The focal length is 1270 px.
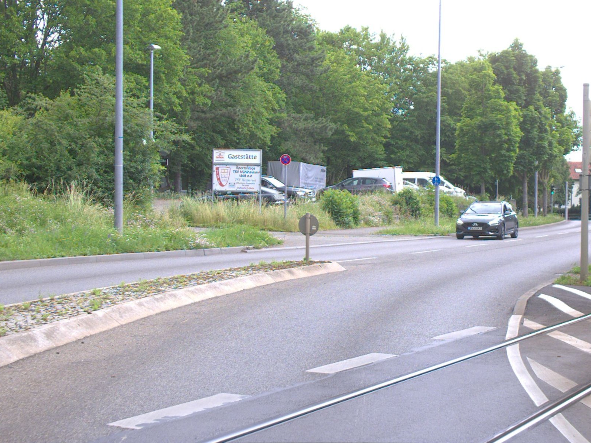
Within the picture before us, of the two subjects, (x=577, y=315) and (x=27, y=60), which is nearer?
(x=577, y=315)

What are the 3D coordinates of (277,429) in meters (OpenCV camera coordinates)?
(-0.12, 1.33, 8.15)

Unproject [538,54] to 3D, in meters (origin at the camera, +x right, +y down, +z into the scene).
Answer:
(14.58, -9.95, 75.68)

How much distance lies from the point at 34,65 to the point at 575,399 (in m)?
55.7

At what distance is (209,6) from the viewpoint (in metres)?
72.4

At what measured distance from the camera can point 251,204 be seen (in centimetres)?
5105

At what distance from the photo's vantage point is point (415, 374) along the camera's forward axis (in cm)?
1081

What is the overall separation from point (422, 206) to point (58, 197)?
3018cm

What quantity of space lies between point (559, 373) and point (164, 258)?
55.6 feet

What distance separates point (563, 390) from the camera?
33.5 ft

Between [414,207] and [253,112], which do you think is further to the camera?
[253,112]

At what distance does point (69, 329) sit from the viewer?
40.3ft

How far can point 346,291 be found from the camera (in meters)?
19.6

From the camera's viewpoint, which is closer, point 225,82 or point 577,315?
point 577,315

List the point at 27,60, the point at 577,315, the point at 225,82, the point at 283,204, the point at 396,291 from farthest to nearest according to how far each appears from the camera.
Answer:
the point at 225,82 > the point at 27,60 > the point at 283,204 > the point at 396,291 > the point at 577,315

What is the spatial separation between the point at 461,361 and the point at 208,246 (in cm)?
1807

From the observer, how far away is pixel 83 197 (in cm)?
3826

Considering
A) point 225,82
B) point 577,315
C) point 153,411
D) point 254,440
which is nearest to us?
point 254,440

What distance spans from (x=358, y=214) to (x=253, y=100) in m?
23.8

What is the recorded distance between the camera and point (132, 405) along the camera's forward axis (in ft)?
29.3

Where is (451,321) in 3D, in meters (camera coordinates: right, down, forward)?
(1.94, 1.24, 15.71)

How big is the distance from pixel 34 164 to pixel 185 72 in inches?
1112

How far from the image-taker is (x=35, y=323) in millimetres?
12535
